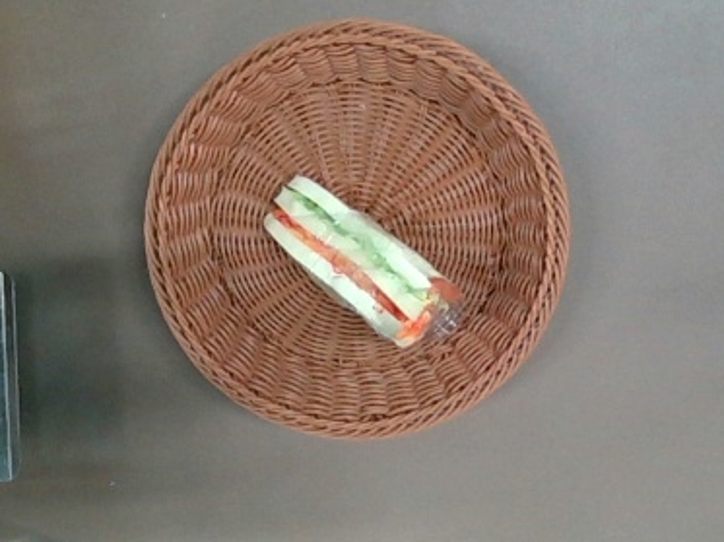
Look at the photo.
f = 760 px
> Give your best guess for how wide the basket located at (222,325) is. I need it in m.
Looks like 0.292 m.
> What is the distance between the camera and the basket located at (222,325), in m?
0.568 m, roughly.
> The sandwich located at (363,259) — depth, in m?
The sandwich located at (363,259) sits about 0.481 m away.
